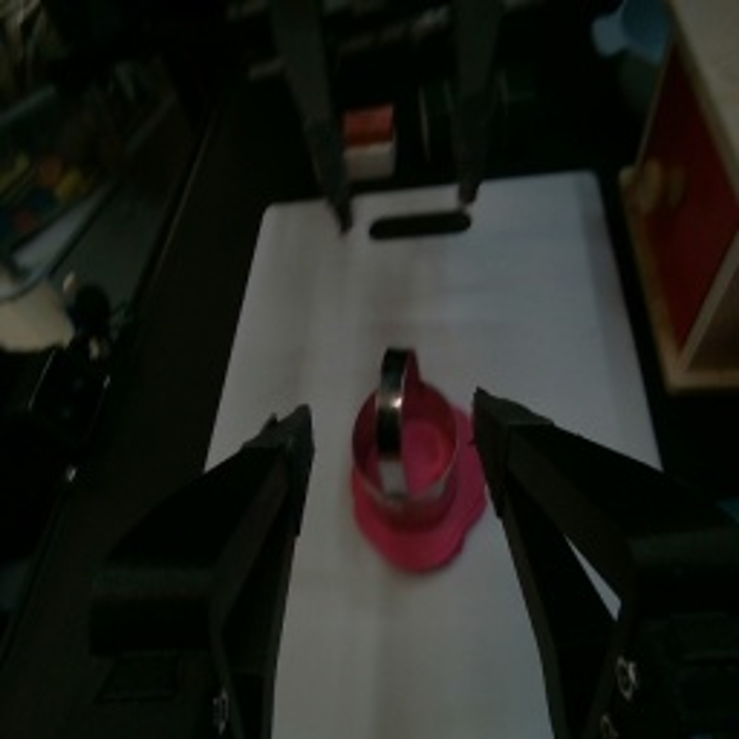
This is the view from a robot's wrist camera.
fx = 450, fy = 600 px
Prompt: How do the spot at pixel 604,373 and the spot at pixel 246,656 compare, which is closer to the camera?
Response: The spot at pixel 246,656

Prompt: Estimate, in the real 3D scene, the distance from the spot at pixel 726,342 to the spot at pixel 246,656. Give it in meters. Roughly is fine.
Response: Around 0.27 meters

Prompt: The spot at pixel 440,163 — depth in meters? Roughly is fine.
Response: Around 0.39 meters

